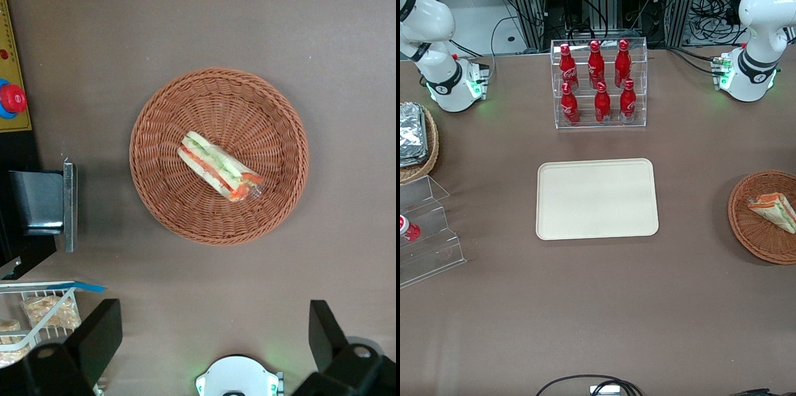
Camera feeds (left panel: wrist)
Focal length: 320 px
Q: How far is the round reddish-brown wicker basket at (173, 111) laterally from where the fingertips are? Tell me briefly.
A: 0.100 metres left to line up with the round reddish-brown wicker basket at (173, 111).
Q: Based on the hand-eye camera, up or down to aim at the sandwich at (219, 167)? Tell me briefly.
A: Up, toward the sandwich at (219, 167).
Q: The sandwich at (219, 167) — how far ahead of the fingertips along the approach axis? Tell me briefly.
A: Estimated 0.333 metres.
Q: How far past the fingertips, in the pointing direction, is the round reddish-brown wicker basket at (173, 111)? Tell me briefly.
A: 0.404 metres in the pointing direction.
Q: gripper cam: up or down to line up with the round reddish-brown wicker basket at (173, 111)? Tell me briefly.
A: Move the hand up.
